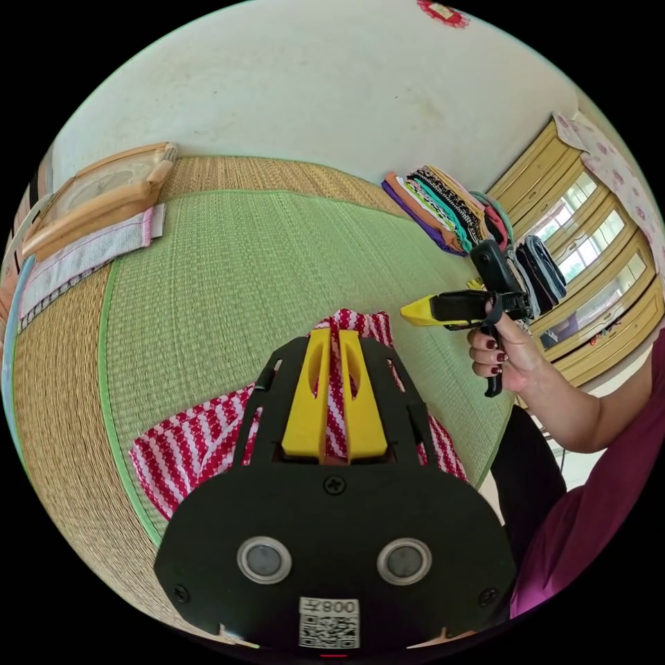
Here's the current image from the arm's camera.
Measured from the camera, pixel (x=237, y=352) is 22.0 centimeters away.
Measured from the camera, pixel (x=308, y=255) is 35.1 centimeters away.
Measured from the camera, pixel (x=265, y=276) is 28.8 centimeters away.
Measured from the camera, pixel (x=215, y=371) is 19.8 centimeters away.
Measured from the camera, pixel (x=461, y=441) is 29.8 centimeters away.
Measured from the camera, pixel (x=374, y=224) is 54.7 centimeters away.
